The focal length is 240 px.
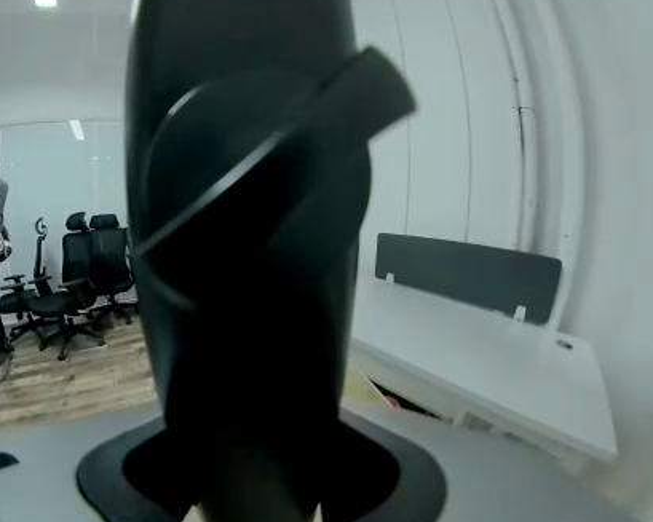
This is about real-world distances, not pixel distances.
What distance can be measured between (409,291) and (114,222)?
286.6 cm

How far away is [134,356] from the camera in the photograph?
1.39m

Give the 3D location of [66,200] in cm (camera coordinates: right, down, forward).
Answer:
(-278.0, -76.7, 164.4)

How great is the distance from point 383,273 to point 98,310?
2935 mm

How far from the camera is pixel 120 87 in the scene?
1853mm

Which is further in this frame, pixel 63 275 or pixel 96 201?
pixel 96 201

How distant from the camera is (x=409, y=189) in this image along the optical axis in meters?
1.21

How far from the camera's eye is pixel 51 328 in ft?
4.37

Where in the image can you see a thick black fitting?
[246,165]

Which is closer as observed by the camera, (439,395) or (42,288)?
(439,395)

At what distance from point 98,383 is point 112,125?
2.81m

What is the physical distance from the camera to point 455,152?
1040mm

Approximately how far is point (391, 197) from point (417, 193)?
0.13m

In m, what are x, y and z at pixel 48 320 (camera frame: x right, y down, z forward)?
(-2.724, 0.568, 1.344)

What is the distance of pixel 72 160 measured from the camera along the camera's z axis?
1.63 meters

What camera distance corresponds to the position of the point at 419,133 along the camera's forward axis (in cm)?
113.3

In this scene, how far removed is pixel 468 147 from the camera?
999 millimetres

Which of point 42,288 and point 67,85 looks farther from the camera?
point 67,85
